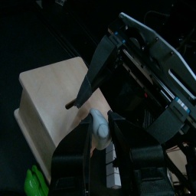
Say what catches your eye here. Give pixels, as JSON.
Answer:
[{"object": "pale wooden cutting board", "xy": [50, 99]}]

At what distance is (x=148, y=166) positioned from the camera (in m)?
0.07

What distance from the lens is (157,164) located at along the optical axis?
7.1 centimetres
